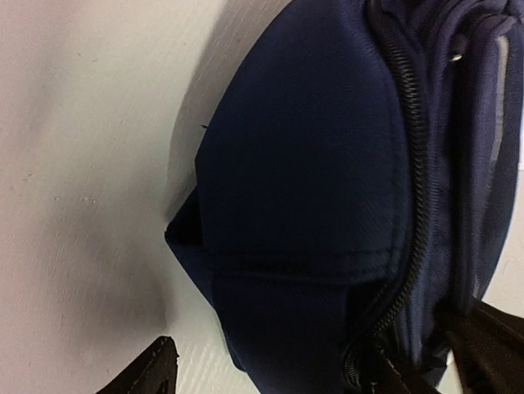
If the zipper at <418, 153> were slid sideways to the nearer side edge of the photo, which edge would it reach, right or left?
Right
If this photo were rotated 180 degrees, would the zipper at <418, 153> end up right of centre?
No
